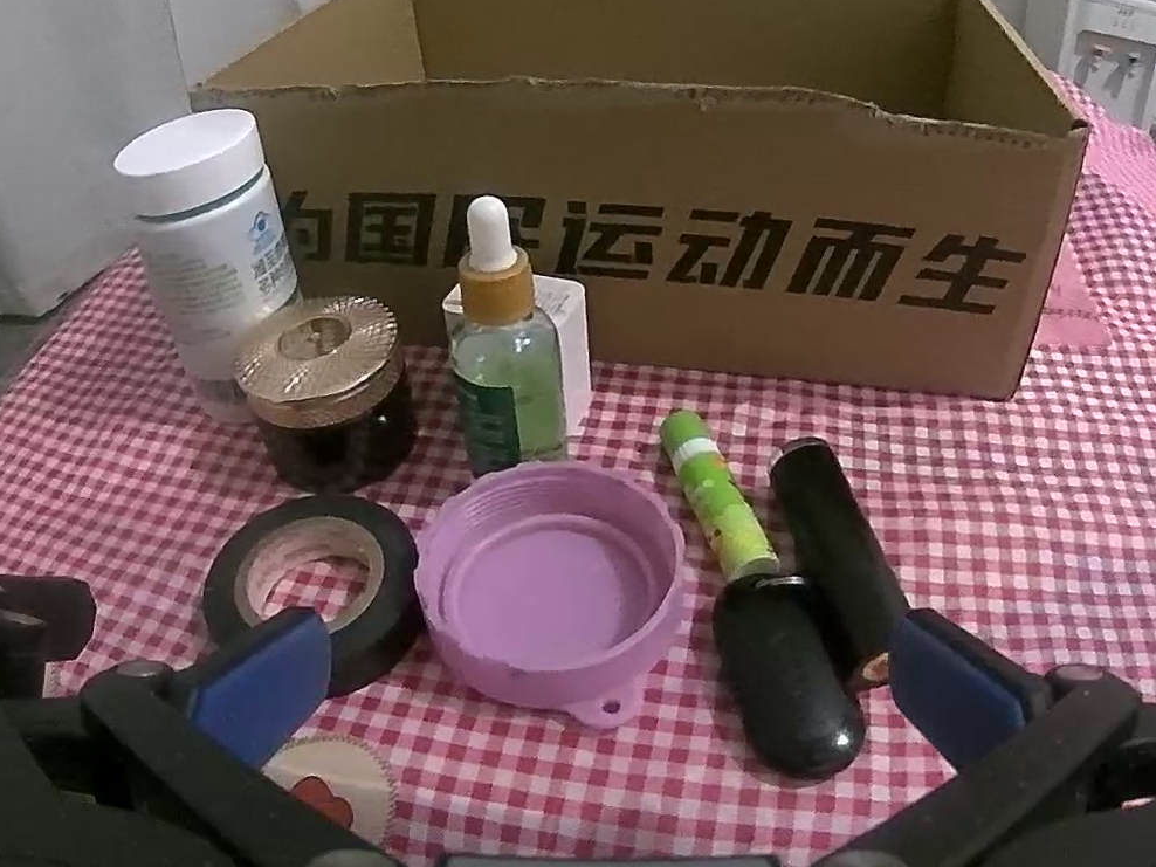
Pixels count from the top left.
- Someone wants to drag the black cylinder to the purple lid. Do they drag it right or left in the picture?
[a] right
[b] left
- b
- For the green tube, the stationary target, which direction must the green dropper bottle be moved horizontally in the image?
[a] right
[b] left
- a
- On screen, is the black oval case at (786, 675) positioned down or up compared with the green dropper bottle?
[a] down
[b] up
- a
